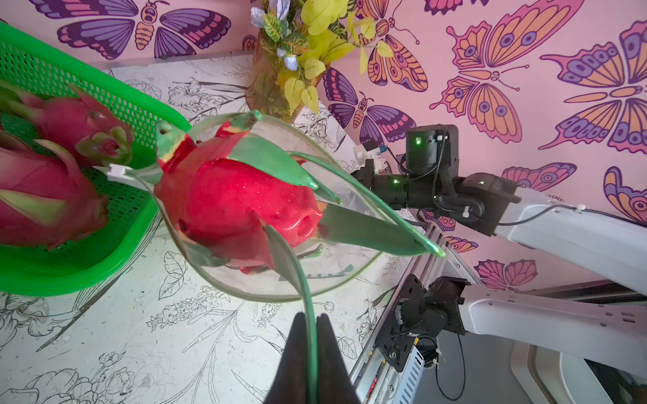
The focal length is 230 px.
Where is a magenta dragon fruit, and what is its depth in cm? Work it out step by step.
Location: (52, 208)
Opposite edges: (54, 142), (54, 246)
Size in the image = 246 - 142 = 104 px
True size ≈ 11.2 cm
Distance from the camera = focal length · true size / size in the image = 230 · 11.2 / 104 = 24.8 cm
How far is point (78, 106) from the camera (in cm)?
29.5
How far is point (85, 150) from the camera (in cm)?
29.5
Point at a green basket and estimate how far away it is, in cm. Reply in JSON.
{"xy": [59, 264], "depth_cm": 29.2}
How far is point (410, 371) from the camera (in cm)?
46.1
